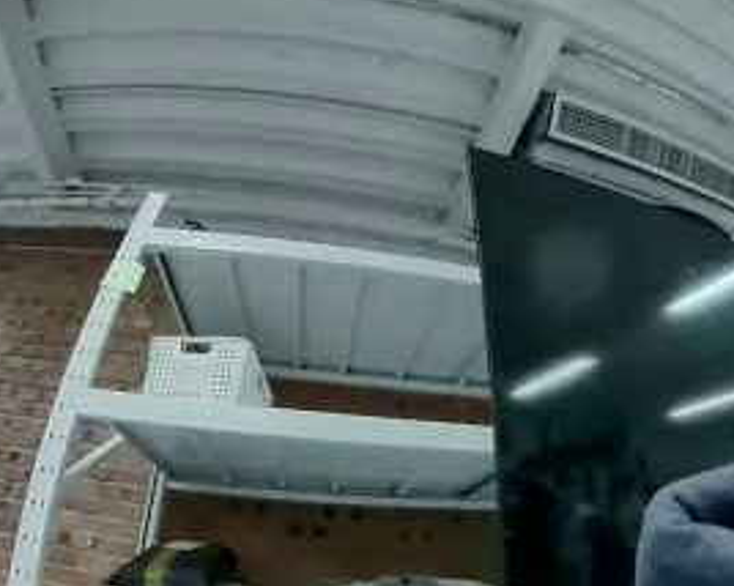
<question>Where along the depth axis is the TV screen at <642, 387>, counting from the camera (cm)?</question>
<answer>Maybe 39.4 centimetres.</answer>
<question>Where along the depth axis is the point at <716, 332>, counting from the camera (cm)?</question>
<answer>Maybe 47.1 centimetres.</answer>
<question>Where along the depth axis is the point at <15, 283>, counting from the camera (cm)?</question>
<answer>Maybe 158.7 centimetres.</answer>
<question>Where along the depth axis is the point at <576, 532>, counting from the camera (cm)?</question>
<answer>Maybe 29.6 centimetres.</answer>
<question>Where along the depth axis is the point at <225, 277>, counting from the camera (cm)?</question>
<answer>Maybe 107.8 centimetres.</answer>
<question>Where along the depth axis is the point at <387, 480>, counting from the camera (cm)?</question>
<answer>Maybe 107.4 centimetres.</answer>
